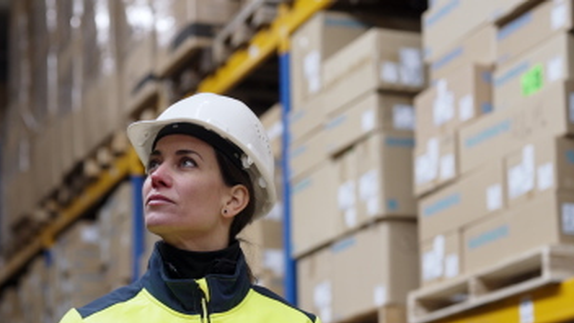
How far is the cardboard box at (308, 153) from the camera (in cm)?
624.2
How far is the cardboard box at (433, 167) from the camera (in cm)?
529.7
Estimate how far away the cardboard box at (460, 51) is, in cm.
525.4
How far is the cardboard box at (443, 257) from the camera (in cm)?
521.5
